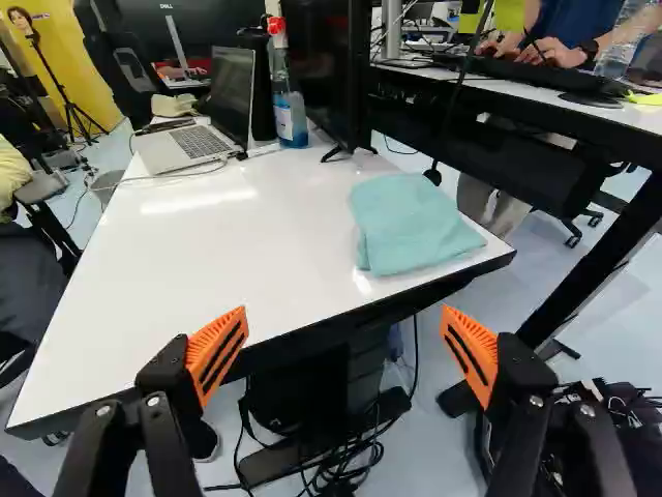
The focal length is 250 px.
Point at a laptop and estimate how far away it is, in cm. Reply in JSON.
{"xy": [171, 150], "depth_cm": 62.7}
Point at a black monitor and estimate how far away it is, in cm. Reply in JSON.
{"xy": [327, 30], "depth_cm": 47.7}
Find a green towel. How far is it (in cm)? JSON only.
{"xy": [412, 227], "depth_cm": 35.3}
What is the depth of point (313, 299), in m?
0.290
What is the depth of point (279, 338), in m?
0.258
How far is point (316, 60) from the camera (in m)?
0.555
